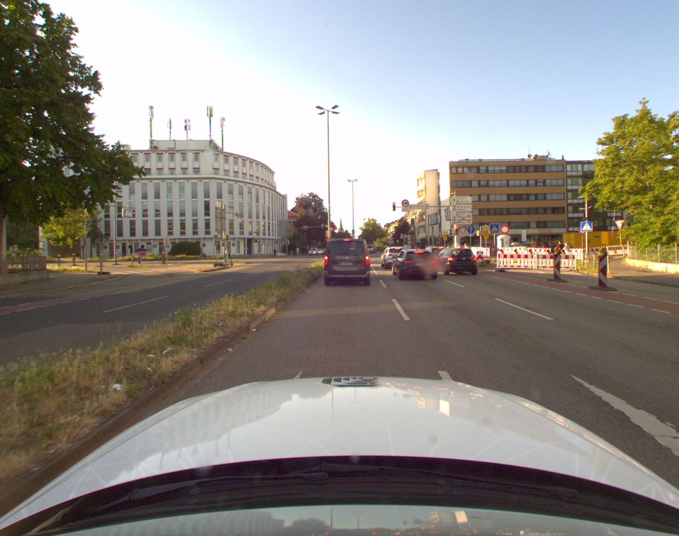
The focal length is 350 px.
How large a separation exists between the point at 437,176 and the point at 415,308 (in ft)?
239

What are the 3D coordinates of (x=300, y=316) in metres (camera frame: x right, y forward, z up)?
(-0.87, 7.89, -1.06)

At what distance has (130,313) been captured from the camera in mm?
8854

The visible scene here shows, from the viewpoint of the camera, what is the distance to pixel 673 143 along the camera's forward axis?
21018 mm

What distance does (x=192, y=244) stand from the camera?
218 ft

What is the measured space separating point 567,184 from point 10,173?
81354mm

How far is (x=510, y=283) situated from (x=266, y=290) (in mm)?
9916

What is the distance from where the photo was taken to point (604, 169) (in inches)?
878

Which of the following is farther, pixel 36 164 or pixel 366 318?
pixel 36 164

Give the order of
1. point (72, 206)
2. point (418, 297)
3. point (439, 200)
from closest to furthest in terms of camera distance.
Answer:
point (418, 297), point (72, 206), point (439, 200)

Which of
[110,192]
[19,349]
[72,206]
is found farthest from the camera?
[110,192]

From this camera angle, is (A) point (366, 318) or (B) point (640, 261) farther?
(B) point (640, 261)

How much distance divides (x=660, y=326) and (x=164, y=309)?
1092cm

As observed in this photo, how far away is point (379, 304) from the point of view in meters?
9.26

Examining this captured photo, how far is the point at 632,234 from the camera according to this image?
19.7 m

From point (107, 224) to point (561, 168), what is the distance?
90.3 m

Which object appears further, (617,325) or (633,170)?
(633,170)

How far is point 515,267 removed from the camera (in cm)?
2200

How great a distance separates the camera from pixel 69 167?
20.2 m

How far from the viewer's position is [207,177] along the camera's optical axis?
6738cm

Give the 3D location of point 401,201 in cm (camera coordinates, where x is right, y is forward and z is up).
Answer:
(580, 3200, 614)

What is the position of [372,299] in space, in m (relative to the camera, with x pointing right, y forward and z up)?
(0.97, 10.10, -0.90)

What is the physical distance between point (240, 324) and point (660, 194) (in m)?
22.2
